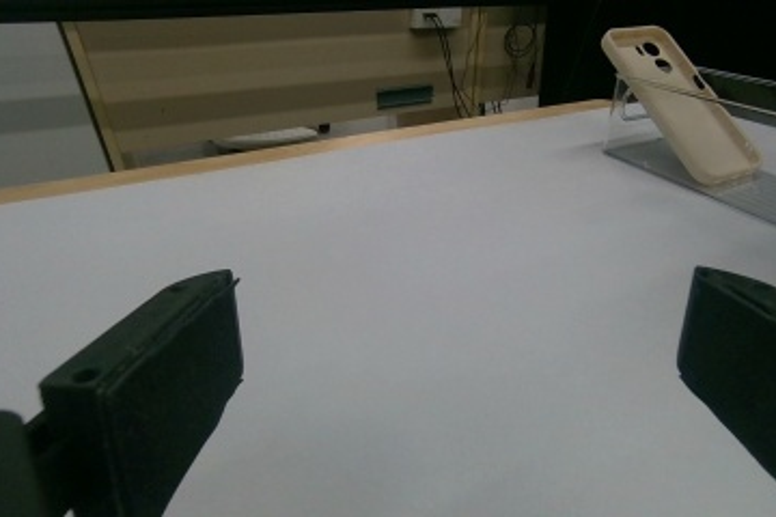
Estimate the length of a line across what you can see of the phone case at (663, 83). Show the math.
Physical size: about 16.9 cm
Opposite edges: (622, 28), (735, 177)
Size in pixels = sqrt((735 - 622)^2 + (177 - 28)^2) = 187 px
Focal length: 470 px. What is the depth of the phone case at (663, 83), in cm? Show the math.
Distance = focal length * physical size / size in pixels = 470 * 16.9 / 187 = 42.5 cm
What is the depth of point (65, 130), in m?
1.176
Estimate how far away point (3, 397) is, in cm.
19.3
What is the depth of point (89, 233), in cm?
30.9
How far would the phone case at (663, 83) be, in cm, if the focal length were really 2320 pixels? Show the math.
Distance = focal length * physical size / size in pixels = 2320 * 16.9 / 187 = 209.7 cm
